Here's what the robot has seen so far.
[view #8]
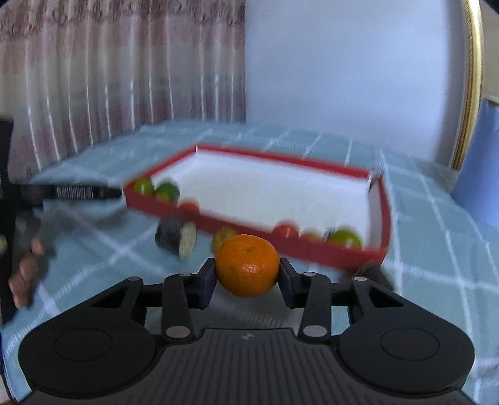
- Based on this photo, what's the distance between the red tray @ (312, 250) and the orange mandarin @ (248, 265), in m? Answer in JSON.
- {"answer_m": 0.111}
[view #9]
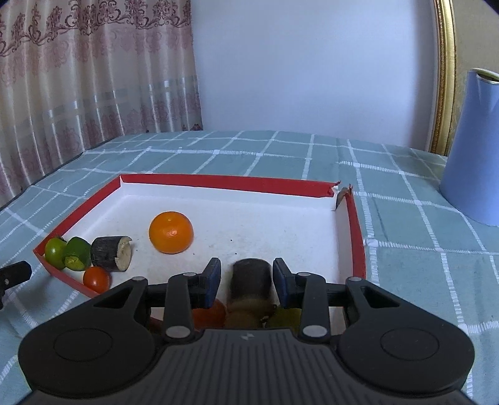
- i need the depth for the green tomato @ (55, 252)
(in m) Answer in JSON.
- {"answer_m": 0.184}
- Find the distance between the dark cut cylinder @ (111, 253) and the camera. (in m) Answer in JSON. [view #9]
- {"answer_m": 0.179}
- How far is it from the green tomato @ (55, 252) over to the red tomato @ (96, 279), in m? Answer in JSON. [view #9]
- {"answer_m": 0.081}
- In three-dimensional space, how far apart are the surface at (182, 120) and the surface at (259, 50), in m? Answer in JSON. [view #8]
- {"answer_m": 0.758}
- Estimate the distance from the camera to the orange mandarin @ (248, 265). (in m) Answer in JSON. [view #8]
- {"answer_m": 0.104}
